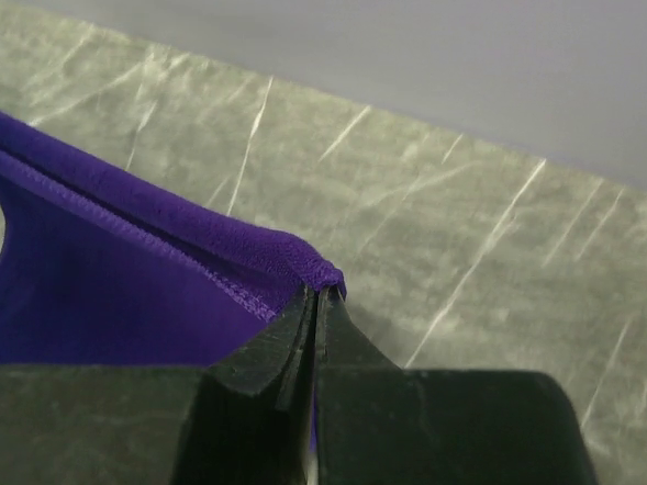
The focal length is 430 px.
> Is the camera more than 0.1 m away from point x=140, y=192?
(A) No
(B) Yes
B
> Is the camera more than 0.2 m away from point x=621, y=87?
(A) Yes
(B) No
A
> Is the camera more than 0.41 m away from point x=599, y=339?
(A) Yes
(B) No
B
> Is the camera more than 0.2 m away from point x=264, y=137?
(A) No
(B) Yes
B
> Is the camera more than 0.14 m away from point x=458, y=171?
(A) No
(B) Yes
B
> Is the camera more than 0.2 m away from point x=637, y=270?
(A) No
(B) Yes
B
